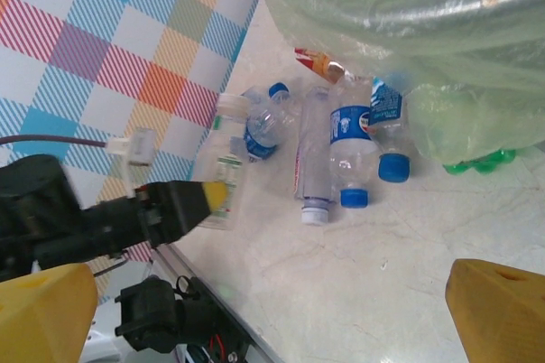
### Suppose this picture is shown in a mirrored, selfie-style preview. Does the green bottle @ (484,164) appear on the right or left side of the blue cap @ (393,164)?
Left

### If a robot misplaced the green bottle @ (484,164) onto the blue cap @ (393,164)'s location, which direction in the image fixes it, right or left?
Right

